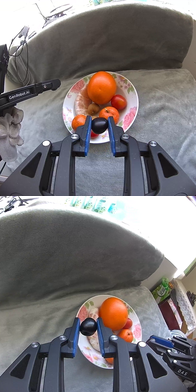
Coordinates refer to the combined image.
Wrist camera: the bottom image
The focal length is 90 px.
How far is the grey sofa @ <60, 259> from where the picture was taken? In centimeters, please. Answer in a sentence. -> The depth of the grey sofa @ <60, 259> is 15.6 centimeters.
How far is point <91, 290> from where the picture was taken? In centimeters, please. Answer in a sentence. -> The depth of point <91, 290> is 27.4 centimeters.
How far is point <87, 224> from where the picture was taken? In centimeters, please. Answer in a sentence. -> The depth of point <87, 224> is 12.0 centimeters.
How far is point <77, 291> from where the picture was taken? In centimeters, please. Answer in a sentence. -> The depth of point <77, 291> is 25.3 centimeters.
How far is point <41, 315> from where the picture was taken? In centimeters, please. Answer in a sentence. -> The depth of point <41, 315> is 17.3 centimeters.
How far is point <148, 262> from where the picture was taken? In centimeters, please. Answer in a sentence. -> The depth of point <148, 262> is 29.3 centimeters.
